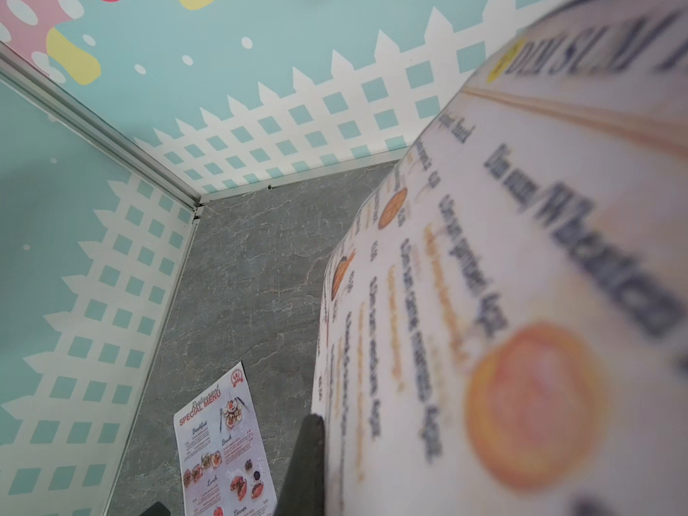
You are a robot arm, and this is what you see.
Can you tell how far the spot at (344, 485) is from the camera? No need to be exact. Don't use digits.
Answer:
seven centimetres
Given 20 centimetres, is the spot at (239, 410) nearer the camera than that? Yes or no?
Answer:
no
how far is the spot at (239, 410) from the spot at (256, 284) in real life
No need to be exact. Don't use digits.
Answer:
eighteen centimetres
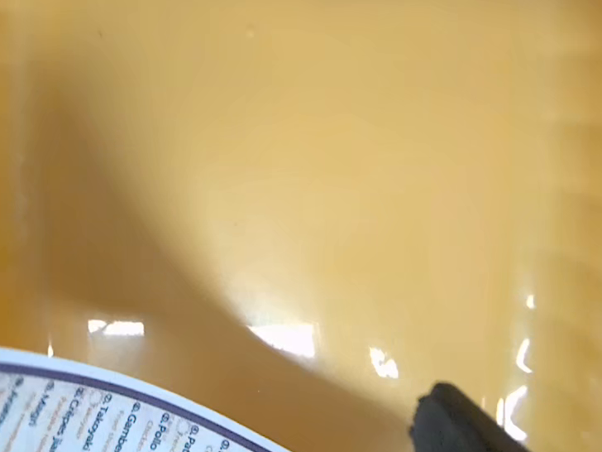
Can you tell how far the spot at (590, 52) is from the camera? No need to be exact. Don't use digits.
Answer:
twenty-one centimetres
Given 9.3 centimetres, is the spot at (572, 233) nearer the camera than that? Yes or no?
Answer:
no
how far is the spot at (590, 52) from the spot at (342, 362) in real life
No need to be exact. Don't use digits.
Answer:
fourteen centimetres
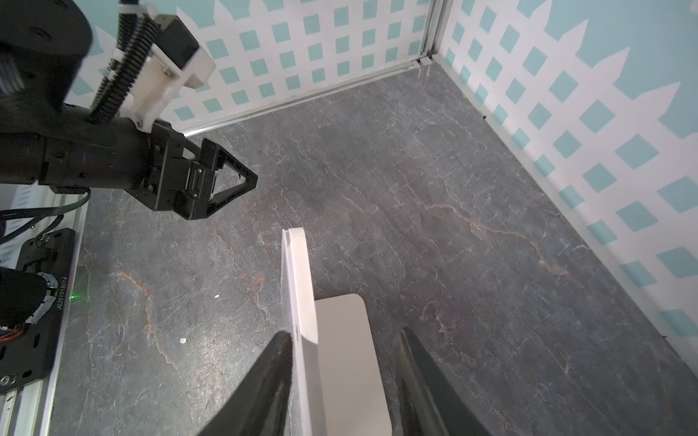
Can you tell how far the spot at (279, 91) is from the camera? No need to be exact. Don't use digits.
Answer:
fifty-five centimetres
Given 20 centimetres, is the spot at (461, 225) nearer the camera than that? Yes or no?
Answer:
no
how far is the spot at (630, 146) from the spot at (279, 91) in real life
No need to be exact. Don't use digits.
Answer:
fifty-nine centimetres
